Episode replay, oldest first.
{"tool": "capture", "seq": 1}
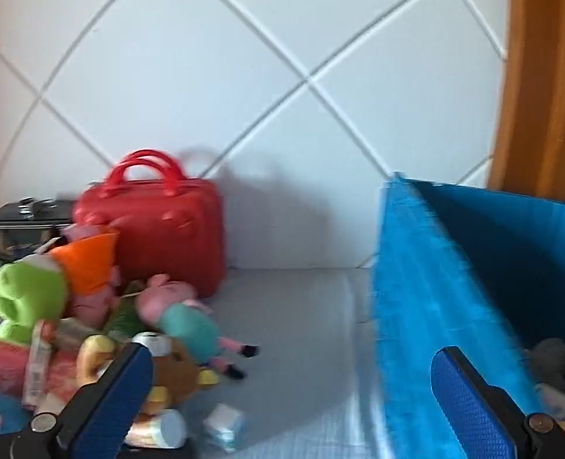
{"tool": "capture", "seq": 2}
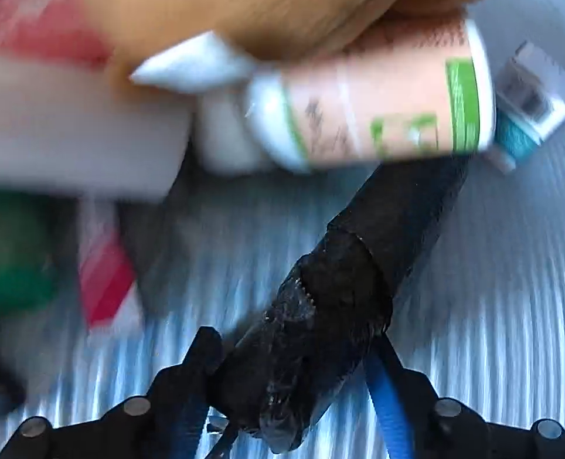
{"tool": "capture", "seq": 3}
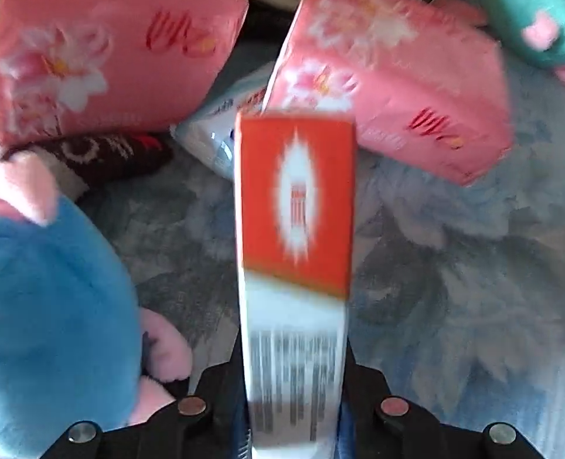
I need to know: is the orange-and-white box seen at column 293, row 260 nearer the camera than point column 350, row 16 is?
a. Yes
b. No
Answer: a. Yes
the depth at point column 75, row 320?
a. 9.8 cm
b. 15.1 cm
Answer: a. 9.8 cm
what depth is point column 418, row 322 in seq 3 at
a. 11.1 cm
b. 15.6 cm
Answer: b. 15.6 cm
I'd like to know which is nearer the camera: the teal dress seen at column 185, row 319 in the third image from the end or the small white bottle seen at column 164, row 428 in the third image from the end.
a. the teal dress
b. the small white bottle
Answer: b. the small white bottle
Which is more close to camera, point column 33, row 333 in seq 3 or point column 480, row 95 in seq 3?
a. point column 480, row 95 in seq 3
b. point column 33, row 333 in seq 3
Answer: b. point column 33, row 333 in seq 3
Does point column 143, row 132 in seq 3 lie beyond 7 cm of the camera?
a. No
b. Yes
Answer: b. Yes
